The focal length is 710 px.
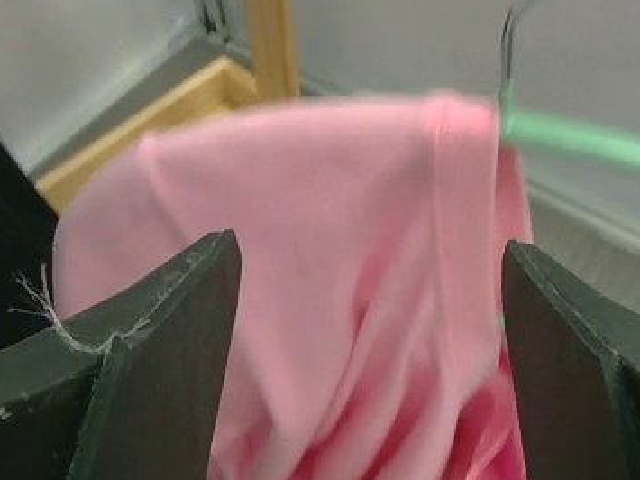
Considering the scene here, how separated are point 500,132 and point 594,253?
517mm

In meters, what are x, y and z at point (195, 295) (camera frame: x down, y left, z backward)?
(0.009, 0.020, -0.117)

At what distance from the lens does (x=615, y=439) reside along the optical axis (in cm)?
8.0

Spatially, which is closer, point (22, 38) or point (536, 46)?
point (536, 46)

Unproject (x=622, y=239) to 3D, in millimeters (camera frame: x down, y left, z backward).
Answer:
(0, -295, -668)

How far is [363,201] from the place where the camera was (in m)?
0.227

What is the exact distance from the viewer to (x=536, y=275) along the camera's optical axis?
0.388ft

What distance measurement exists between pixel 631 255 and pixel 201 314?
62.2 centimetres

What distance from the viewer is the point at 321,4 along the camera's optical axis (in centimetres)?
79.1

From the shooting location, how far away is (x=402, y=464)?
0.330m

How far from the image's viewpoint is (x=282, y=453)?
1.095 feet

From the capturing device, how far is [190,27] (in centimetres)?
90.1

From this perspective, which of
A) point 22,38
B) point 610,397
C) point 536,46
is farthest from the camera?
point 22,38

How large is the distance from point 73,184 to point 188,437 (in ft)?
2.099

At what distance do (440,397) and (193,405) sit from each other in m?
0.181

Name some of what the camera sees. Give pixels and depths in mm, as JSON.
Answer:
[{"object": "pink shirt", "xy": [345, 332], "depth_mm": 275}]

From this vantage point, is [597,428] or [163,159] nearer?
[597,428]

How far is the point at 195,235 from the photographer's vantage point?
25.8cm
